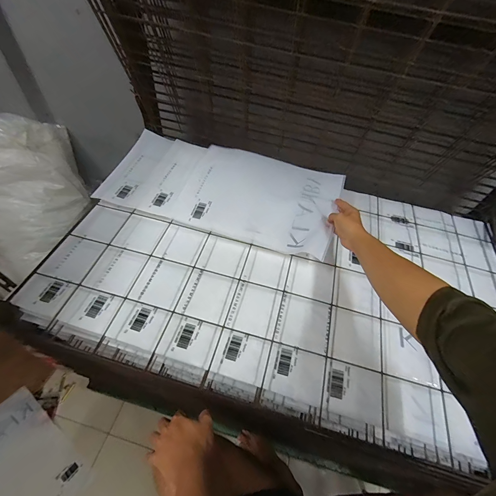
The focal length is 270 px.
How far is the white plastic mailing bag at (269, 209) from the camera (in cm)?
70.7
